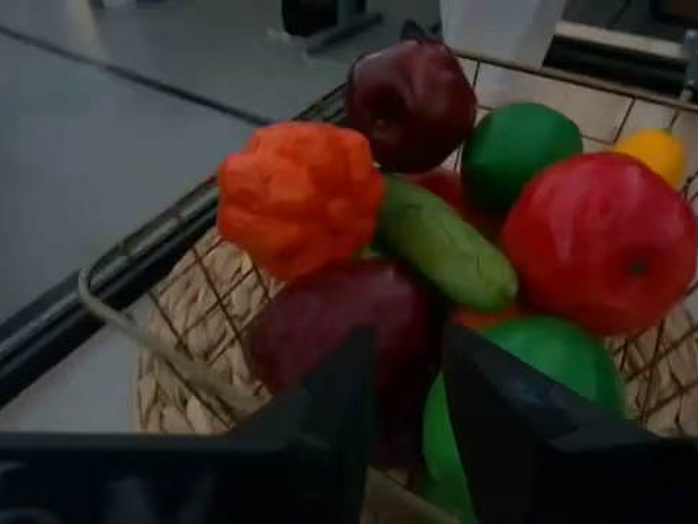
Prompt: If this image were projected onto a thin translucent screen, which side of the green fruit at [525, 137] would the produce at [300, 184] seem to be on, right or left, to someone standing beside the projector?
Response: left

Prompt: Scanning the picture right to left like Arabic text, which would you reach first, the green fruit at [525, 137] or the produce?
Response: the green fruit

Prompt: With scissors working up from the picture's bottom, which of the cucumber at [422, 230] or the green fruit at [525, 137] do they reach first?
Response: the cucumber

